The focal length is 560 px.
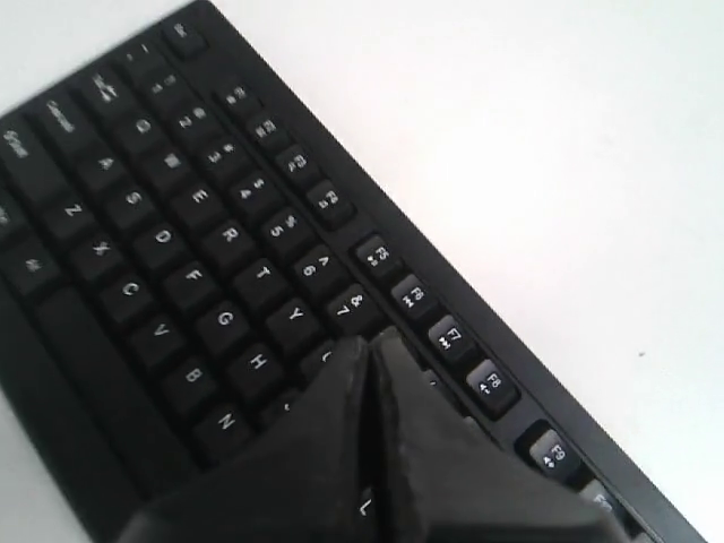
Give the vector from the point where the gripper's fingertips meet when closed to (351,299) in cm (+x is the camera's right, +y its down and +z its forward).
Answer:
(-0.5, -1.7, 7.1)

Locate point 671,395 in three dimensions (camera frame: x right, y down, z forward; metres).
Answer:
(0.116, 0.055, 0.211)

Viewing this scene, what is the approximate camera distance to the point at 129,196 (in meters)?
0.202

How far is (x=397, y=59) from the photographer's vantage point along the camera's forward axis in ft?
0.837

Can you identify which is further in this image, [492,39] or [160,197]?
[492,39]

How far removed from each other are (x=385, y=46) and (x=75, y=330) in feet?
0.574

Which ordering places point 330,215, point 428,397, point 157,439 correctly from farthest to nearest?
point 330,215, point 157,439, point 428,397

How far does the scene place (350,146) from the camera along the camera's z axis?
237mm

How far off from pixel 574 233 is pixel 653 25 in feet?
0.397

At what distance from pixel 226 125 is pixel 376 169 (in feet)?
0.206

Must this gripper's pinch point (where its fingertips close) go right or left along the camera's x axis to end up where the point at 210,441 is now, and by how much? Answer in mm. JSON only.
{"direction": "left", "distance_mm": 49}

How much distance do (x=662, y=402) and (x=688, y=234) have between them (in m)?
0.072

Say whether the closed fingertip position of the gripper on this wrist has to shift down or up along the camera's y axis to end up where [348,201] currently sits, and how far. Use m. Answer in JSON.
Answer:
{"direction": "up", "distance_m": 0.051}

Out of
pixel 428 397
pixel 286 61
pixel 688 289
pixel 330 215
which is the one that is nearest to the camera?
pixel 428 397

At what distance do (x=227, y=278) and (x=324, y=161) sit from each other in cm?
5.7

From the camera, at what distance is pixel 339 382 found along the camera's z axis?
3.65 inches

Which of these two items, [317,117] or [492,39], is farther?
[492,39]

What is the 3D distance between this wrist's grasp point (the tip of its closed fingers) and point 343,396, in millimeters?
34

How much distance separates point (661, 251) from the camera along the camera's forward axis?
0.231 meters

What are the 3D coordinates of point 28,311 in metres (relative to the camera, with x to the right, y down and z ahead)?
(-0.113, 0.021, 0.192)

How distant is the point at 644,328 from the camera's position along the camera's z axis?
219 mm

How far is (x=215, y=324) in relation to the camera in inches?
7.39

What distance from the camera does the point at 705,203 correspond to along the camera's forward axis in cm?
24.0

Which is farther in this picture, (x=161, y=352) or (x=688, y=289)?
(x=688, y=289)

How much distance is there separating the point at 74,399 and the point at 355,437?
0.462 feet

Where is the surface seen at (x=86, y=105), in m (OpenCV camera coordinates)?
(-0.105, -0.055, 0.216)

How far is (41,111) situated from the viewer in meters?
0.213
